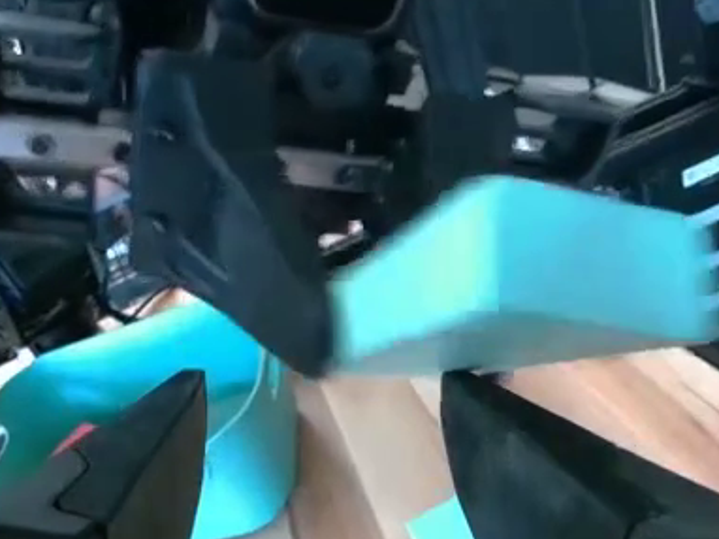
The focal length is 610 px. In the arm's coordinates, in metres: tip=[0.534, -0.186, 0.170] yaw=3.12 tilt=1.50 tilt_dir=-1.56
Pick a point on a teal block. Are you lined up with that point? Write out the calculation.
Teal block: at (543, 272)
Going straight down, the gripper lands at: (333, 399)
Offset right in the picture ≈ 0.032 m
Offset up in the picture ≈ -0.031 m, ignoring height (the point only appears above the landing spot because of the viewpoint)
Picture right, in the arm's axes = (cos(yaw), sin(yaw)) = (cos(3.12), sin(3.12)) = (-1.000, 0.022)
Picture up, in the arm's axes = (-sin(yaw), cos(yaw)) = (-0.022, -1.000)
Move = offset right · picture right + offset up · picture up = 0.032 · (-1.000, 0.022) + (-0.031) · (-0.022, -1.000) = (-0.031, 0.032) m
New position = tip + move = (0.534, -0.186) + (-0.031, 0.032) = (0.503, -0.154) m
Length of the move = √((-0.031)² + 0.032²) = 0.045 m
Lined up (within 0.02 m)? 0.045 ≥ 0.02, so no
